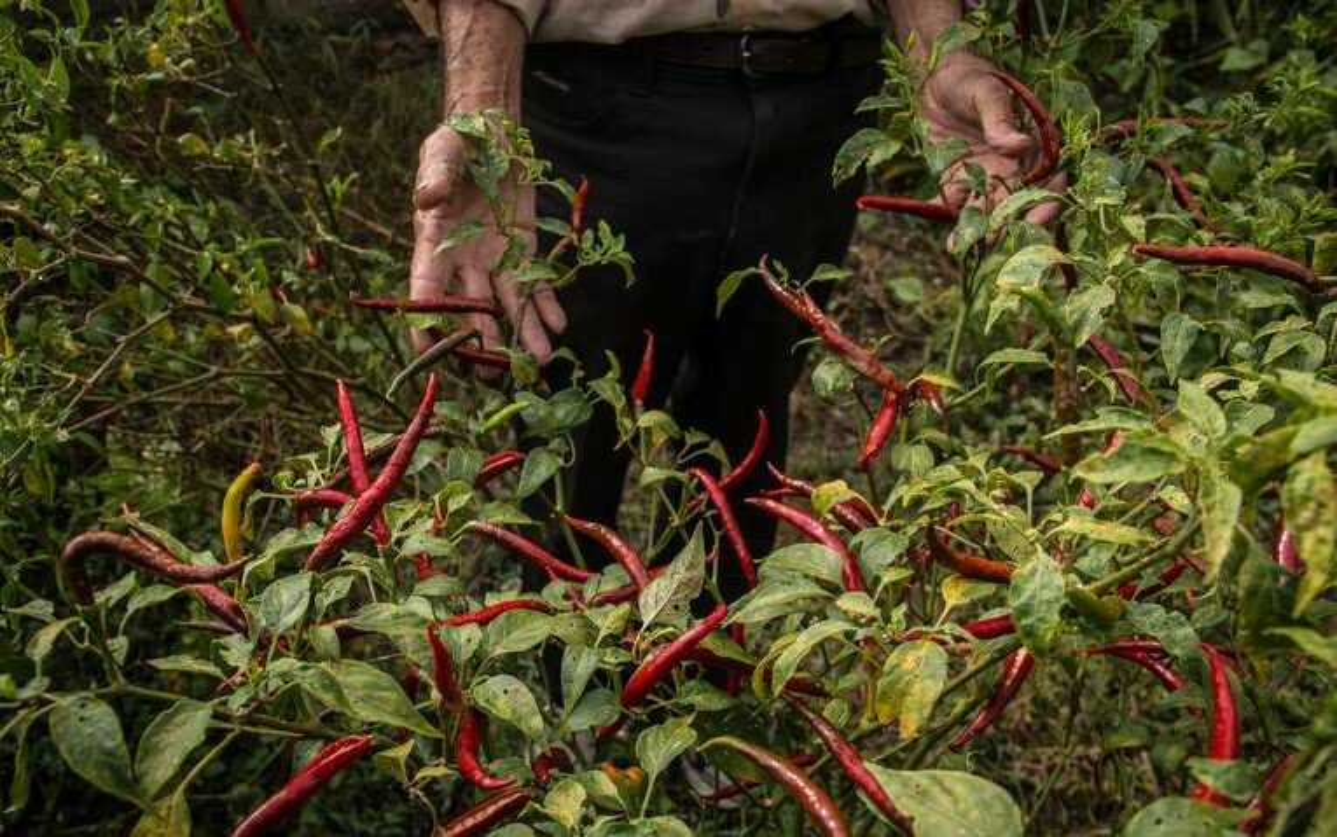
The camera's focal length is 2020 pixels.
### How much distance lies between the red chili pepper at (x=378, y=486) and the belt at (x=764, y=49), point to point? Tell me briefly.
They're about 0.91 m apart.

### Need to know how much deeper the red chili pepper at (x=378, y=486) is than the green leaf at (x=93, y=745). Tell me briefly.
Around 0.20 m deeper.

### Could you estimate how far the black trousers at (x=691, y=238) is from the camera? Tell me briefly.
Maybe 2.33 m.

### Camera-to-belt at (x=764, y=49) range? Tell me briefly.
It's roughly 2.23 m from the lens.

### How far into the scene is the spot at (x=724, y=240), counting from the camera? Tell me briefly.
The spot at (x=724, y=240) sits about 2.35 m away.

